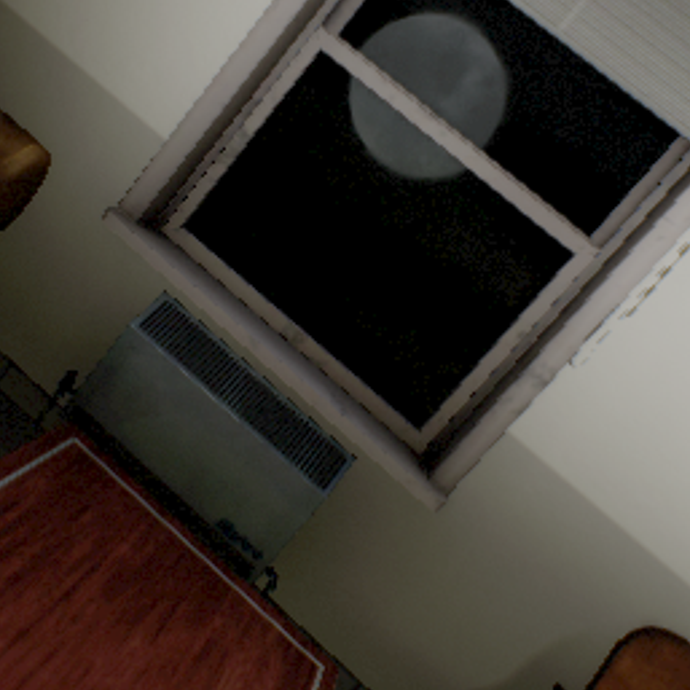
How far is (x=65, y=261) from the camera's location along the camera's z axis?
9.06 feet

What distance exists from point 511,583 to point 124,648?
1.49 m

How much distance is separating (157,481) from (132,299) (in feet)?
1.89

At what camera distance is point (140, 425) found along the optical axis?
2.68 metres

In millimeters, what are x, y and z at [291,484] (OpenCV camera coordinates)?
(-167, 398, 2642)

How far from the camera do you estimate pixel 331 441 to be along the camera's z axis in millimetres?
2713

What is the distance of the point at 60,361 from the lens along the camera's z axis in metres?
2.82

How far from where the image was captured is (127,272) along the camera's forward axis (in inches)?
108

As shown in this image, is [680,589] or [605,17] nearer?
[605,17]

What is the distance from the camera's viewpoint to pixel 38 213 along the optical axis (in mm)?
2744

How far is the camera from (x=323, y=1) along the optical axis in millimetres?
2563

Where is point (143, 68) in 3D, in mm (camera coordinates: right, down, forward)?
(-643, -884, 2606)

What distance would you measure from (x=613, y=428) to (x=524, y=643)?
0.71 m

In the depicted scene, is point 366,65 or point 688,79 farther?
point 366,65

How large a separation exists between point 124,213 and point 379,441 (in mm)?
1067

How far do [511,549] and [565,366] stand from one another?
0.58 m

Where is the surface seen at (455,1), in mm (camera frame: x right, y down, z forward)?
(344, -1091, 2601)

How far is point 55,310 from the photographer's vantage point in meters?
2.79

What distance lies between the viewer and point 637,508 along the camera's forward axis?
104 inches

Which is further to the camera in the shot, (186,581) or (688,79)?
(688,79)

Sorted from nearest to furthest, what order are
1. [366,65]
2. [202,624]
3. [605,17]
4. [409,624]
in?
[202,624]
[605,17]
[366,65]
[409,624]

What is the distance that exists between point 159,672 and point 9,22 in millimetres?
2094

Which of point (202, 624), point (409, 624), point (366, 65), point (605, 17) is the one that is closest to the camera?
point (202, 624)
